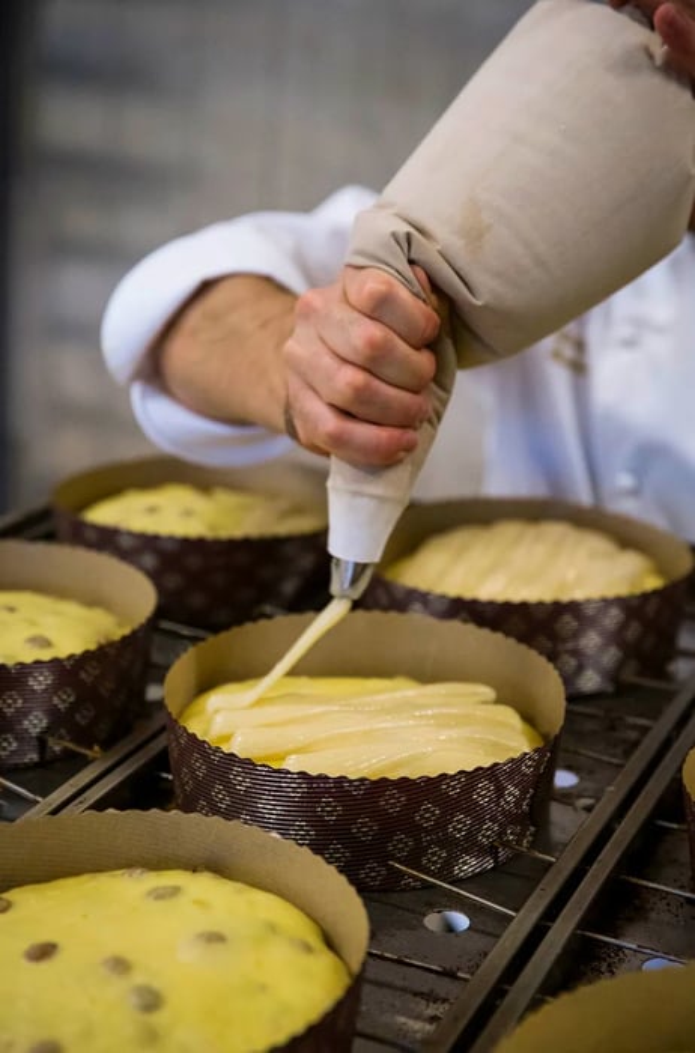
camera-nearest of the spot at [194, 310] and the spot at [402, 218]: spot at [402, 218]
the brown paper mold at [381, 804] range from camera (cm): 109.2
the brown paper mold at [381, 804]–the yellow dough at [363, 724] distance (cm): 9.8
